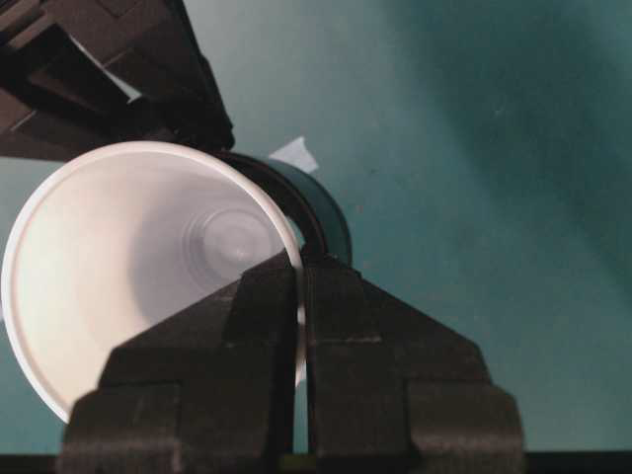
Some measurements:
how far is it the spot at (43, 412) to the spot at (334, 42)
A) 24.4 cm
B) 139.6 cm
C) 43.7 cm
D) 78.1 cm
A
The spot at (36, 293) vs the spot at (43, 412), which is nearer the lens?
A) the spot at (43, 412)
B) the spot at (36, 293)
B
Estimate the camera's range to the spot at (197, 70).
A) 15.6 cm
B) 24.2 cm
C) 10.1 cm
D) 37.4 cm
A
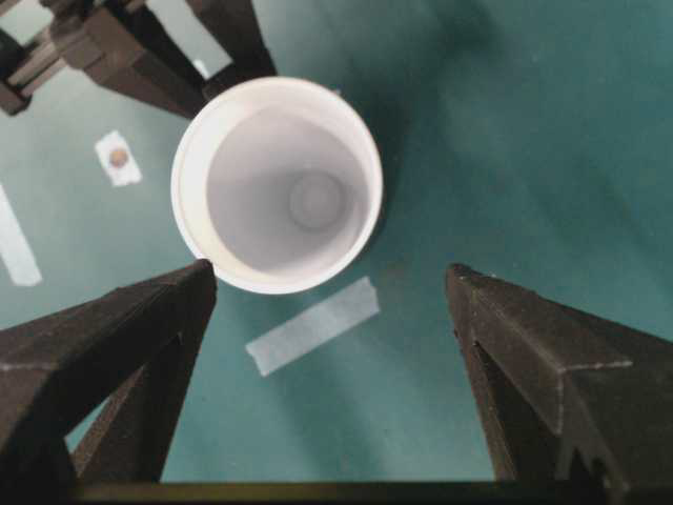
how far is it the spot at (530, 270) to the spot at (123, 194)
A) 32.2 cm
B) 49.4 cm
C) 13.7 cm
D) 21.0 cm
D
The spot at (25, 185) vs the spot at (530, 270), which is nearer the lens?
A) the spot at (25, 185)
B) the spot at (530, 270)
B
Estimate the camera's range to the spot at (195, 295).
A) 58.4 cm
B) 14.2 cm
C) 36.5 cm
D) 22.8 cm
B
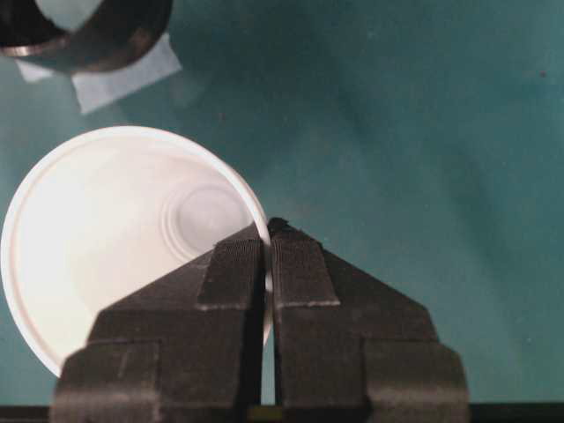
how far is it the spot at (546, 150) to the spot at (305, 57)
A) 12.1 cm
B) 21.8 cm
A
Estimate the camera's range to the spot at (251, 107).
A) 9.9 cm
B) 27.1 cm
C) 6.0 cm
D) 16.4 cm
B
